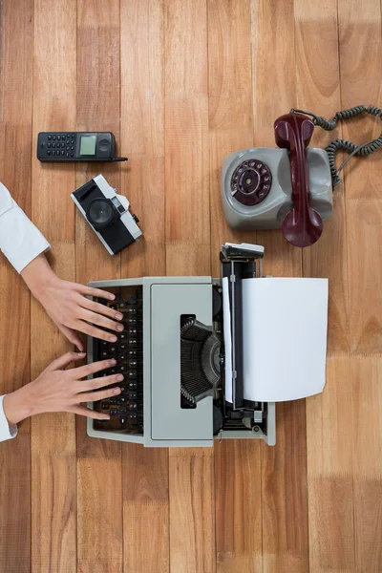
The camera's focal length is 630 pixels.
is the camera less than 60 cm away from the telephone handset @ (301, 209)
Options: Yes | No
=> No
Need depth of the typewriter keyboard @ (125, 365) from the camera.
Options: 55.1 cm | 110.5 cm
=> 110.5 cm
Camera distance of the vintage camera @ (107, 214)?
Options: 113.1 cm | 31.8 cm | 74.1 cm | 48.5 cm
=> 113.1 cm
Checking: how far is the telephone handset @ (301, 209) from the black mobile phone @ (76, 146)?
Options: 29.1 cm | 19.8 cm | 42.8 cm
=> 42.8 cm
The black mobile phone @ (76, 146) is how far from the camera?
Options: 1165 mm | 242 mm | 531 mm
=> 1165 mm
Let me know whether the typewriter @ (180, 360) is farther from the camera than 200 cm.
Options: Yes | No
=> No
